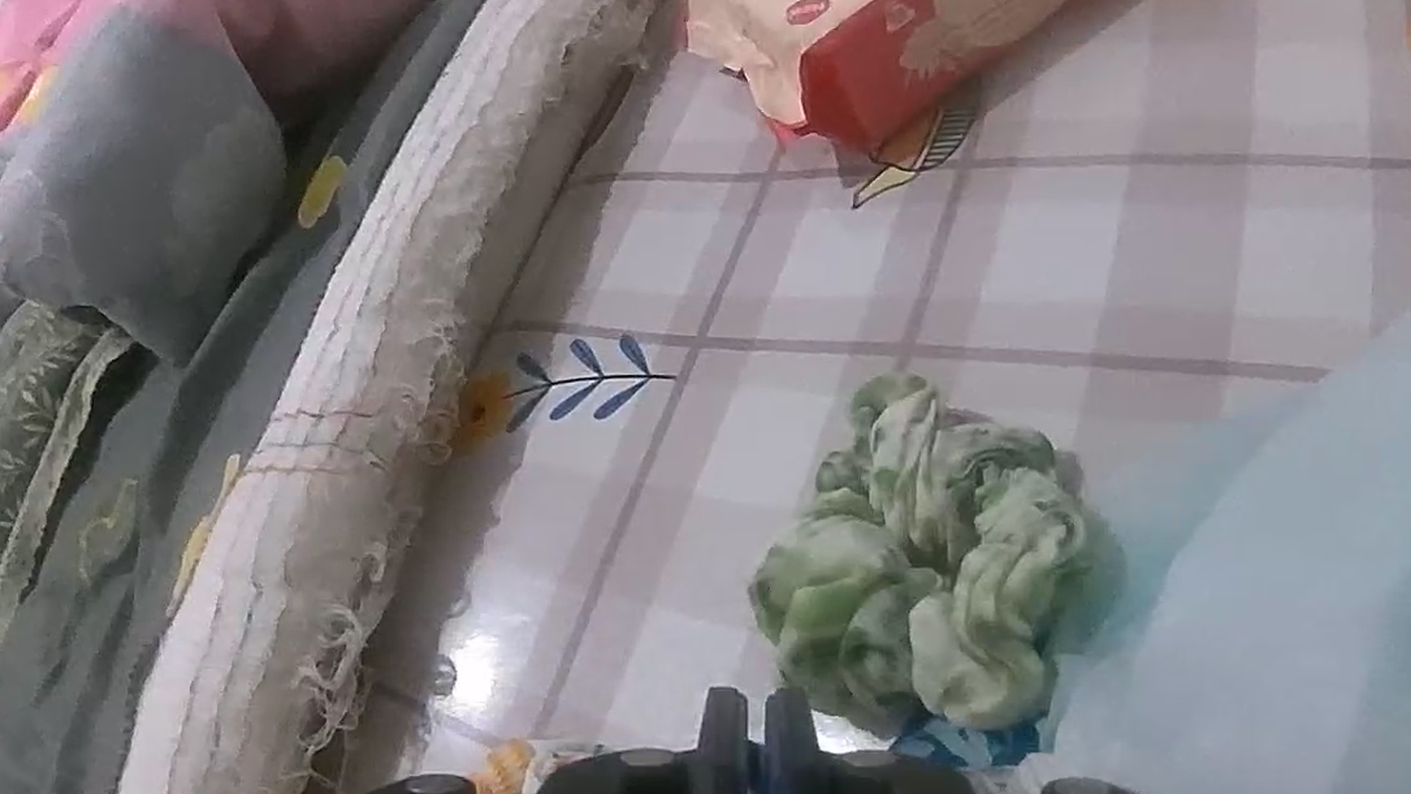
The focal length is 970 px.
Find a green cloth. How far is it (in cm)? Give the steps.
Location: (926, 569)
Endpoints: (861, 723), (1001, 426)
Apparent size = sqrt((1001 - 861)**2 + (723 - 426)**2) = 328 px
Real size ~ 7.9 cm
Distance = focal length * real size / apparent size = 970 * 7.9 / 328 = 23.4 cm
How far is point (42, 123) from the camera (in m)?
0.398
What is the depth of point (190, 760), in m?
0.275
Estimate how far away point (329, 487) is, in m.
0.306
